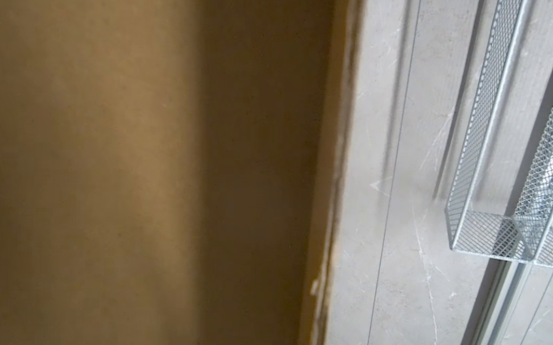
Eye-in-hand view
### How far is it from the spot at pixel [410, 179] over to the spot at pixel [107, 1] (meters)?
0.470 meters or so.

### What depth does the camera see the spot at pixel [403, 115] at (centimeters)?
Approximately 46.0 centimeters.

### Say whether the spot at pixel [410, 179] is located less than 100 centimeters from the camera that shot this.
yes

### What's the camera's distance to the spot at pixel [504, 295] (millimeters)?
Close to 489 millimeters.

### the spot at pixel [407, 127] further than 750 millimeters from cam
no

